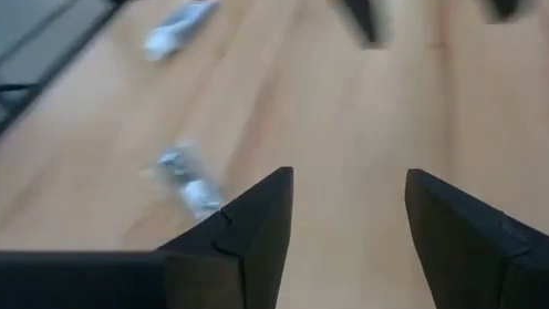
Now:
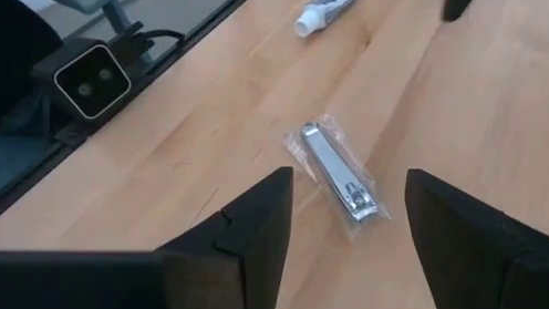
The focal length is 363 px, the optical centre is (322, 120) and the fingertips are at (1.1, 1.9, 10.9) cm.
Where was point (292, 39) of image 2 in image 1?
[150, 65]
